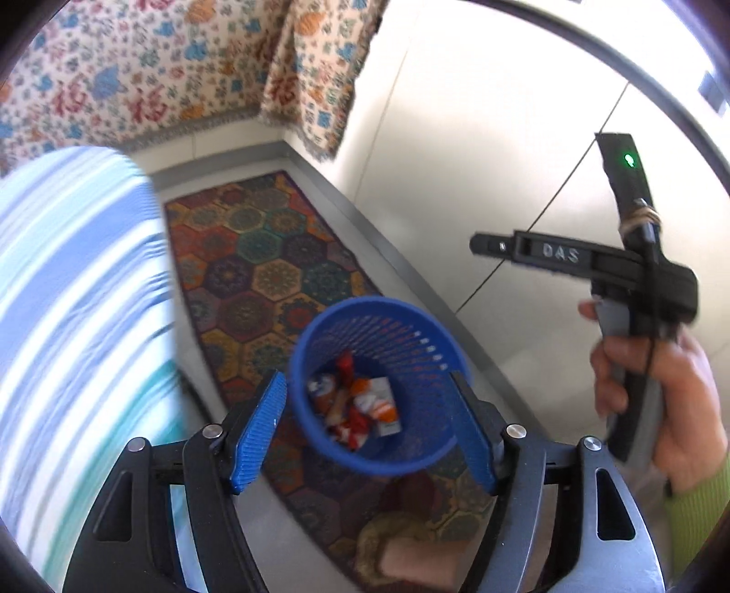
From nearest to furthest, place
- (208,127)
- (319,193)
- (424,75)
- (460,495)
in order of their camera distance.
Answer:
(424,75)
(460,495)
(208,127)
(319,193)

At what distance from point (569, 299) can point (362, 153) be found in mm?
556

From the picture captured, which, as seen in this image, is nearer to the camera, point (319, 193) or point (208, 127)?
point (208, 127)

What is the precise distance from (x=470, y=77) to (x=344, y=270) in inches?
21.73

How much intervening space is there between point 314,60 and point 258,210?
1.545 feet

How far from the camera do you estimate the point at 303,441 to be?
1.642 feet

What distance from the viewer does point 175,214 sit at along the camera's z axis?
2.279 ft

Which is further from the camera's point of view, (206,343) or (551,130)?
(206,343)

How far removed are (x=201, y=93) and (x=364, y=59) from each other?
466 millimetres

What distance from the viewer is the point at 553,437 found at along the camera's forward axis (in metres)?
0.42

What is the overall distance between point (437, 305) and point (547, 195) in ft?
1.23

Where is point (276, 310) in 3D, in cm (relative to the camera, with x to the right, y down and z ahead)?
(-19.5, 3.1, 62.3)

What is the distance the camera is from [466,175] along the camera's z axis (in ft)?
1.47

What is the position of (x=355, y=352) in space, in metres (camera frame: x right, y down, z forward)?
(-0.010, 0.101, 0.509)

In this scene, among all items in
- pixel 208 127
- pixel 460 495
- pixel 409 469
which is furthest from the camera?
pixel 208 127

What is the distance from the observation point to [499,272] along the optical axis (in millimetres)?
478

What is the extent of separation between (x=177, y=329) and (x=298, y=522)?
19.19 inches

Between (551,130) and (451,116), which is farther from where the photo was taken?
(451,116)

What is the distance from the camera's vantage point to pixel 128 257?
0.13 meters

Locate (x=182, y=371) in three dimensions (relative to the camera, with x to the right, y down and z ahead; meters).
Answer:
(-0.380, 0.157, 0.489)

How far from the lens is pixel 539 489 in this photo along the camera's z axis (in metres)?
0.04

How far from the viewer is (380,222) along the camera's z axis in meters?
0.69

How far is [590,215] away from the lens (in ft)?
0.96
